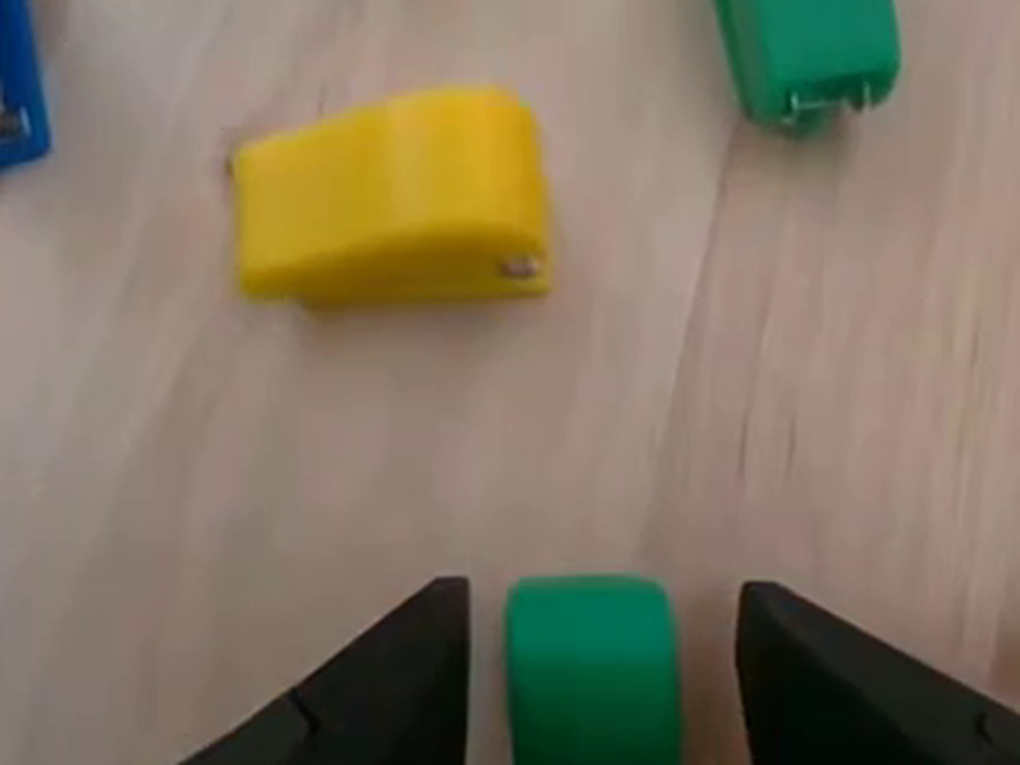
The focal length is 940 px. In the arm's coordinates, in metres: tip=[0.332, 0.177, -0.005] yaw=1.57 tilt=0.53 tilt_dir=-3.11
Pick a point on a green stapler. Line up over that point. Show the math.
Green stapler: at (592, 743)
Spot straight below the gripper: (615, 625)
Gap right in the picture ~ -0.003 m
Gap up in the picture ~ -0.012 m
Picture right, in the arm's axes = (cos(yaw), sin(yaw)) = (cos(1.57), sin(1.57)) = (0.001, 1.000)
Picture up, in the arm's axes = (-sin(yaw), cos(yaw)) = (-1.000, 0.001)
Move = gap right * picture right + gap up * picture up = -0.003 * (0.001, 1.000) + (-0.012) * (-1.000, 0.001) = (0.012, -0.003) m
New position = tip + move = (0.332, 0.177) + (0.012, -0.003) = (0.344, 0.174) m
Length of the move = sqrt(0.012**2 + (-0.003)**2) = 0.012 m
Lined up before the move (within 0.02 m)? 0.012 < 0.02, so yes
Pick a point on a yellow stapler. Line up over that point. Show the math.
Yellow stapler: at (392, 198)
Spot straight below the gripper: (615, 625)
Gap right in the picture ~ -0.024 m
Gap up in the picture ~ 0.046 m
Picture right, in the arm's axes = (cos(yaw), sin(yaw)) = (cos(1.57), sin(1.57)) = (0.001, 1.000)
Picture up, in the arm's axes = (-sin(yaw), cos(yaw)) = (-1.000, 0.001)
Move = gap right * picture right + gap up * picture up = -0.024 * (0.001, 1.000) + 0.046 * (-1.000, 0.001) = (-0.046, -0.024) m
New position = tip + move = (0.332, 0.177) + (-0.046, -0.024) = (0.286, 0.153) m
Length of the move = sqrt((-0.046)**2 + (-0.024)**2) = 0.052 m
Lined up before the move (within 0.02 m)? 0.052 >= 0.02, so no
